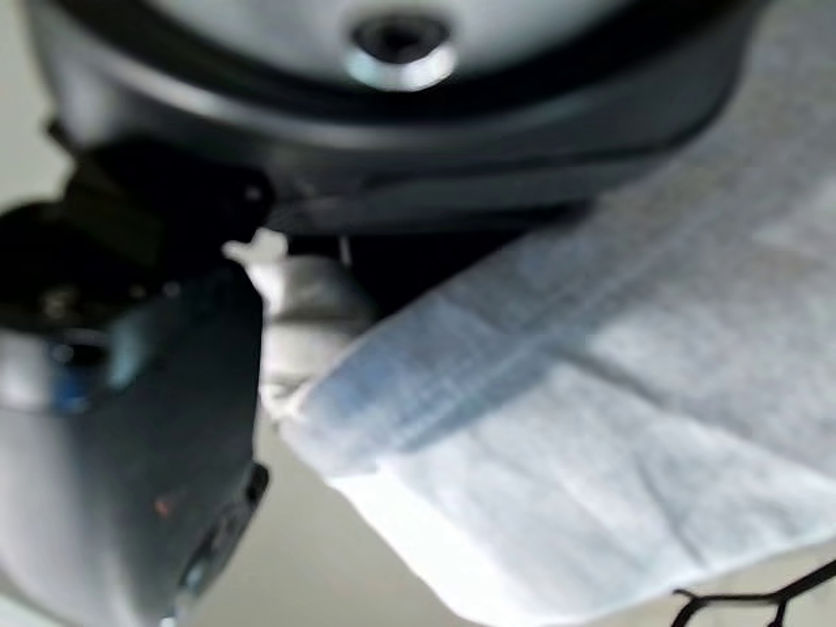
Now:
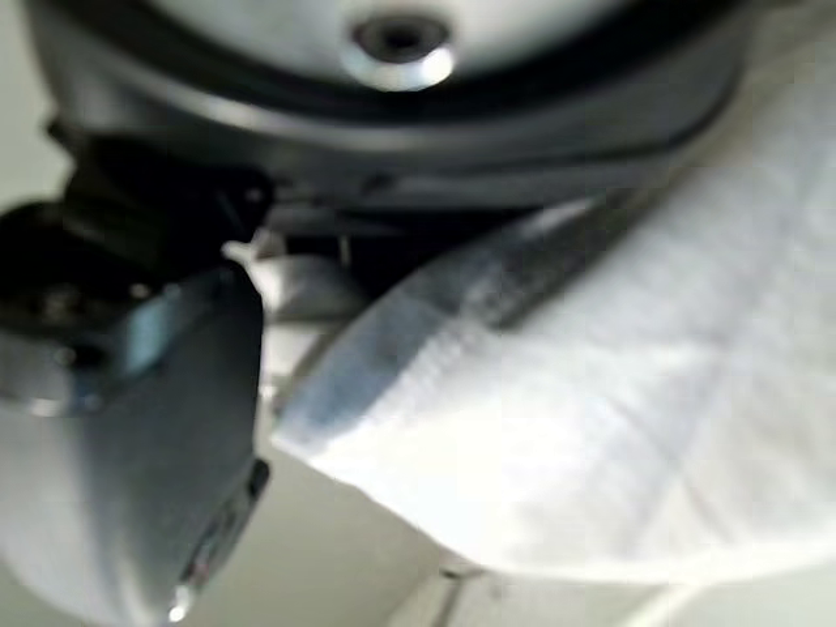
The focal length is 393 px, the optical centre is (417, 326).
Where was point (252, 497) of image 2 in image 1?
on the gripper
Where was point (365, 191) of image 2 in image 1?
on the gripper
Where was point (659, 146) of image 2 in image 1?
on the gripper
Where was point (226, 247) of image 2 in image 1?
on the gripper
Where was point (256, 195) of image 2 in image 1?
on the gripper
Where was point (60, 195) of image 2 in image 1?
on the gripper
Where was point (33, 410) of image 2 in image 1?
moved
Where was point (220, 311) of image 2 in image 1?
on the gripper
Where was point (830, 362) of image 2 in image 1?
out of view
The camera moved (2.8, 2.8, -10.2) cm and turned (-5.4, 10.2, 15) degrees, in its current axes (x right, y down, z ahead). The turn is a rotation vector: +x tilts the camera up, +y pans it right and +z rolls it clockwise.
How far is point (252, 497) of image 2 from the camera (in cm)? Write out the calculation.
Match in image 1: it moves with the camera, so can't triangulate
Depth by eye ≈ 9.0 cm
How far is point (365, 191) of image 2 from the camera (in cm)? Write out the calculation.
Match in image 1: it moves with the camera, so can't triangulate
Depth by eye ≈ 6.7 cm
